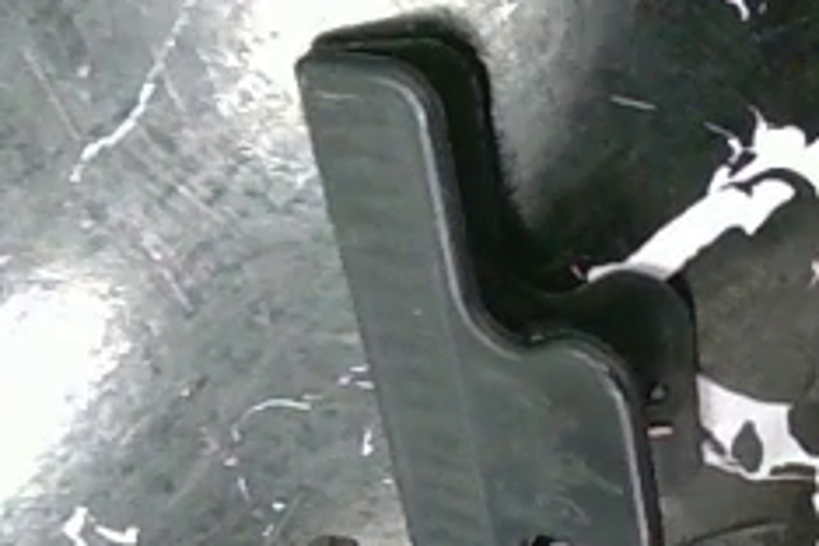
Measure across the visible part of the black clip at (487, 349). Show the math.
Actual size ≈ 4.2 cm
Opposite edges: (376, 377), (682, 302)
Size in pixels = √((682 - 376)² + (377 - 302)²) = 315 px
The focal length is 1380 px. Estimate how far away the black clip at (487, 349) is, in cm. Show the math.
Distance = focal length × actual size / size in pixels = 1380 × 4.2 / 315 = 18.4 cm
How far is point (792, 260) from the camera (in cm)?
17.4
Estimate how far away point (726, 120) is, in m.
0.165
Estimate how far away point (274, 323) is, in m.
0.191
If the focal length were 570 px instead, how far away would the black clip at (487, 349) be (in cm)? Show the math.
Distance = focal length × actual size / size in pixels = 570 × 4.2 / 315 = 7.6 cm
